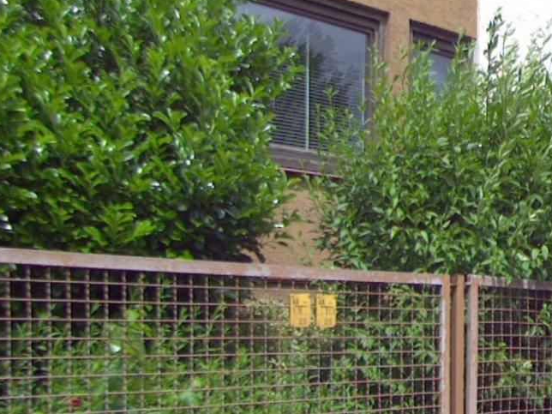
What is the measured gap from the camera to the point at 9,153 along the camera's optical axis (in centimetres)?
419

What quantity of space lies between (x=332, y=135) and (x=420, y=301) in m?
1.30

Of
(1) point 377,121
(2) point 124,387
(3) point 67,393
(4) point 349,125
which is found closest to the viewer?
(3) point 67,393

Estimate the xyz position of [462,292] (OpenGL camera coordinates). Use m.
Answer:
(1.00, -0.43, -4.51)

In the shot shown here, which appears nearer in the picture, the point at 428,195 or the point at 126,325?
the point at 126,325

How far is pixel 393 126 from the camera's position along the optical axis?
6.26 meters

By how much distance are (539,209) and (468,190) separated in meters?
0.49

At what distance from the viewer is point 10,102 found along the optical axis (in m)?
4.33

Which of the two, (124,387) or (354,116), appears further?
(354,116)

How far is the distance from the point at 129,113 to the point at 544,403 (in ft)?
8.71

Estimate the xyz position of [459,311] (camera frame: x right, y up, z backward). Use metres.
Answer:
(0.92, -0.50, -4.23)

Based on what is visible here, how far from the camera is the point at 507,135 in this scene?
503 centimetres

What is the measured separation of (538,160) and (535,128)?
17 cm

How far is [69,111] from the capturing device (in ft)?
15.3

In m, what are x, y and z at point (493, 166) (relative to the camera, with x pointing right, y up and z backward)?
(1.14, 0.22, -4.41)

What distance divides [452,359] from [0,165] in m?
2.24

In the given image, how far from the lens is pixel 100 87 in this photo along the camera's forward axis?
474 centimetres

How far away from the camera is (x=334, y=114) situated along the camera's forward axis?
5.79 meters

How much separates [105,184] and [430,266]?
71.1 inches

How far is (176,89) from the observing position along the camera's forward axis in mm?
4814

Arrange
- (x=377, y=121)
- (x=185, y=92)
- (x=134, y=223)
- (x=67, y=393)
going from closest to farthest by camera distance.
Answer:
(x=67, y=393) → (x=134, y=223) → (x=185, y=92) → (x=377, y=121)

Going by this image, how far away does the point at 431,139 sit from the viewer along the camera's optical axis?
16.6 feet

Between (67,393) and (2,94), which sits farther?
(2,94)
